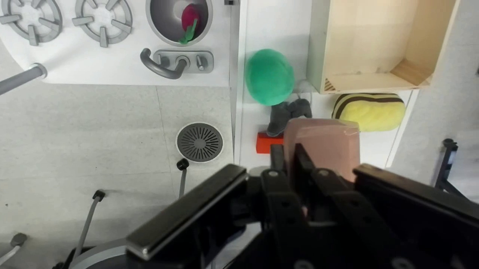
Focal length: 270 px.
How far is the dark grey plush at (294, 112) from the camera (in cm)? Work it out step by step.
Physical size ≈ 6.1 cm
Edges: (269, 122), (310, 107)
Apparent size = √((310 − 269)² + (122 − 107)²) = 44 px
Distance = focal length × physical size / apparent size = 270 × 6.1 / 44 = 37.4 cm
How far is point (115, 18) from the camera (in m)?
0.681
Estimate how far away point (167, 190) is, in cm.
156.3
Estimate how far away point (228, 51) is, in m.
0.724
